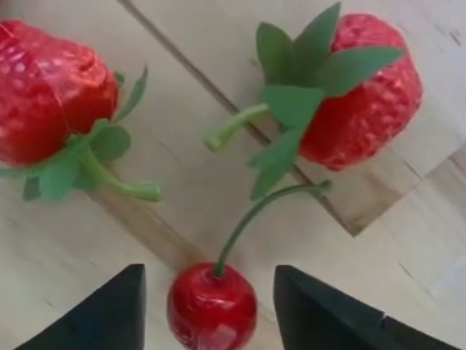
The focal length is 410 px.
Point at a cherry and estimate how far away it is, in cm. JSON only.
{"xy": [210, 300], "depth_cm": 10.5}
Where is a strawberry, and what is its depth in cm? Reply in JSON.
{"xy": [46, 84], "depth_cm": 7.8}
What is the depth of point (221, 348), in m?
0.11
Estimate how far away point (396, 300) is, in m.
0.12
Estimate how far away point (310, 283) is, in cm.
9.4
